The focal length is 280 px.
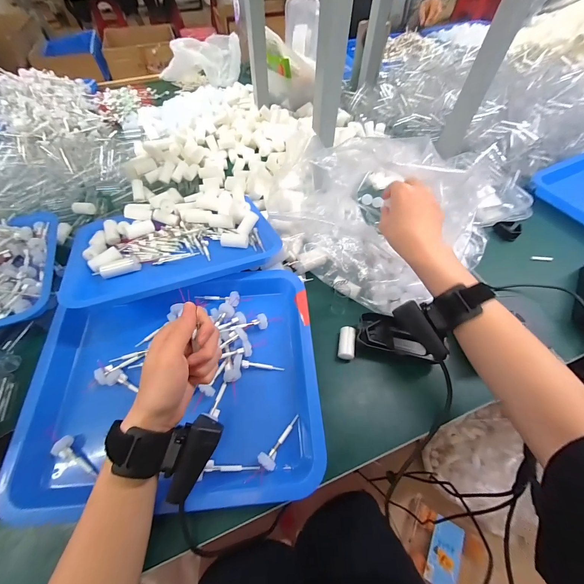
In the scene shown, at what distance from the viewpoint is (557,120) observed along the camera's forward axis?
0.626 meters

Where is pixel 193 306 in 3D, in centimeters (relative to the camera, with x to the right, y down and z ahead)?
(-9.4, 1.4, 26.0)

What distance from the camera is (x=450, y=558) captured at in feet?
2.528

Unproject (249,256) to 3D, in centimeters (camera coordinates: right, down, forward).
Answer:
(-6.4, -5.4, 41.2)

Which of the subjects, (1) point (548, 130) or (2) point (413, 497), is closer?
(1) point (548, 130)

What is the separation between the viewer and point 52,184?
21.27 inches

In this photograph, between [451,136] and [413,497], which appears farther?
[413,497]

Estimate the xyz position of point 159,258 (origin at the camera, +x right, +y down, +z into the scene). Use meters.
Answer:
(-0.197, -0.050, 0.405)

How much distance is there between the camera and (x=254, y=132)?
2.101 feet

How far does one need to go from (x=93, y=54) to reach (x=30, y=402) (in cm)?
233.2

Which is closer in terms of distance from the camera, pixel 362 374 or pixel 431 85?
pixel 362 374

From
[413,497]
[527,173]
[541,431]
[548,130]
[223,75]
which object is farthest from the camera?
[413,497]

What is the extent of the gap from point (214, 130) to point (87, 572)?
0.743 metres

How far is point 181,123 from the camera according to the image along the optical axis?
683 millimetres

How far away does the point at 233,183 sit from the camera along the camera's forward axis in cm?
55.2

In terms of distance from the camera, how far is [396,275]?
0.443m

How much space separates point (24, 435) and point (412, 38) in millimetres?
1380

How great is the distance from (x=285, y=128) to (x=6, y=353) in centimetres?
65.3

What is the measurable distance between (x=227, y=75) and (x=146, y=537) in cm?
99.9

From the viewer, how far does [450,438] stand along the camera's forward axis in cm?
87.7

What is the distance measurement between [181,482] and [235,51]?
100.7 cm

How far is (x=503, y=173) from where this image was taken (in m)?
0.553

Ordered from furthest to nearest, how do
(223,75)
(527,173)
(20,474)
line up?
1. (223,75)
2. (527,173)
3. (20,474)
